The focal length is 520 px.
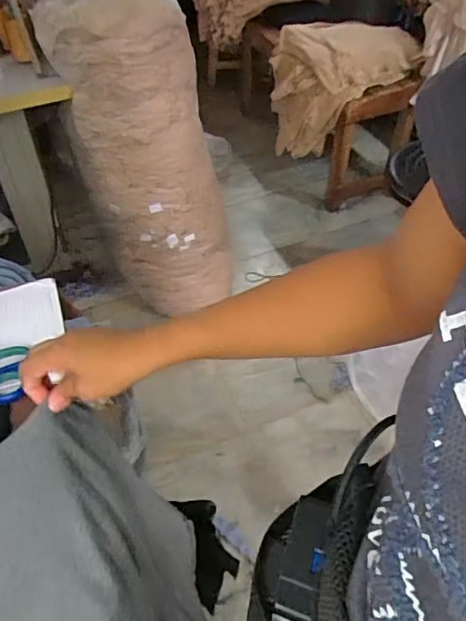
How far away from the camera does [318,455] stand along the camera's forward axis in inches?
53.89

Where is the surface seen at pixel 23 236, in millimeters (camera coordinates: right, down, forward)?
(-701, -248, 1701)

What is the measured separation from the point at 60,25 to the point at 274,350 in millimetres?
1006

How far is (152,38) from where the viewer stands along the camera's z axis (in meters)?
1.095

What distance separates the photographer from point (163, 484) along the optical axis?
1.342 meters

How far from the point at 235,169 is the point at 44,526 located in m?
1.894

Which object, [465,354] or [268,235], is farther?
[268,235]

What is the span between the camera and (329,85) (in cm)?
165.5

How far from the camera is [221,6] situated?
1.912m

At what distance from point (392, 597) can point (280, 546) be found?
12.0 cm

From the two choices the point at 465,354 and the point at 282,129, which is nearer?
the point at 465,354

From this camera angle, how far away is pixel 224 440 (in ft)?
4.688

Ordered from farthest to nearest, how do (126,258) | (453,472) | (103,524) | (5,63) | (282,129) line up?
(282,129)
(126,258)
(5,63)
(103,524)
(453,472)

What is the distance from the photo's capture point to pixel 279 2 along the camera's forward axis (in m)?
2.035

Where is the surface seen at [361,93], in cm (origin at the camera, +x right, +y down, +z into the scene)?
(41.3, -70.1, 166.5)

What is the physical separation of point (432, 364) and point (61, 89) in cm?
122.4

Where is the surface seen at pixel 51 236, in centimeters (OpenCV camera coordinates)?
(-61.4, -25.0, 172.4)

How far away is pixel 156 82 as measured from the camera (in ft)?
3.808

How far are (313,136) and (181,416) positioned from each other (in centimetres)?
100.6

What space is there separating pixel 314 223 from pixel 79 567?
172.2 centimetres

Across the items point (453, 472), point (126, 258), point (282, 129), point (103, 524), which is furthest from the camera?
point (282, 129)

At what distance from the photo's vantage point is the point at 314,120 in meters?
1.703

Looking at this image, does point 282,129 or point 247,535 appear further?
point 282,129
